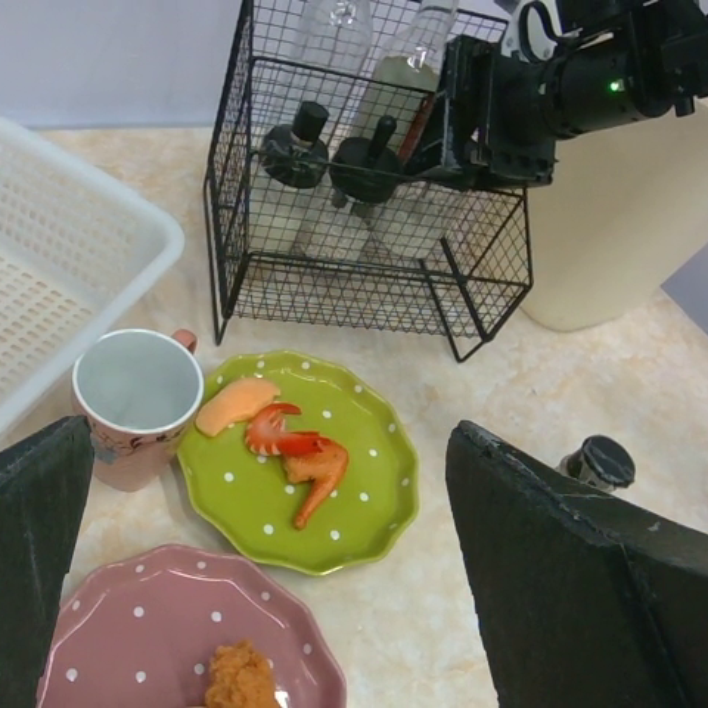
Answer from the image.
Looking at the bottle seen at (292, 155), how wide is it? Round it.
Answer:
5 centimeters
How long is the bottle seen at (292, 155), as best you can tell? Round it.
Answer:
13 centimeters
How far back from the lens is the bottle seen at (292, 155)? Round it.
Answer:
52 centimeters
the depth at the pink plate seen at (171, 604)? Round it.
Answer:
41 centimeters
